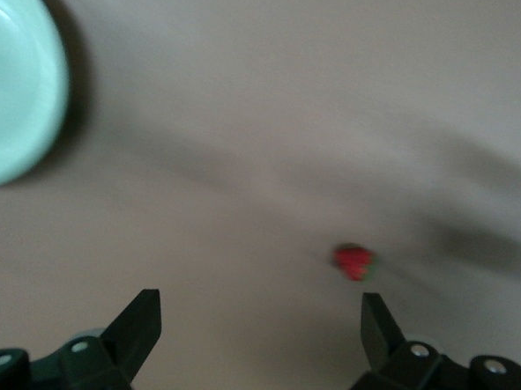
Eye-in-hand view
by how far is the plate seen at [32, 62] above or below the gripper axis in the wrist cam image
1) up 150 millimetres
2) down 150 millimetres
1
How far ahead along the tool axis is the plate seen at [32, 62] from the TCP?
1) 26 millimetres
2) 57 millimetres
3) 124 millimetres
3
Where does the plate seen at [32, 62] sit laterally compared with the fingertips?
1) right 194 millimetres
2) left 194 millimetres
2
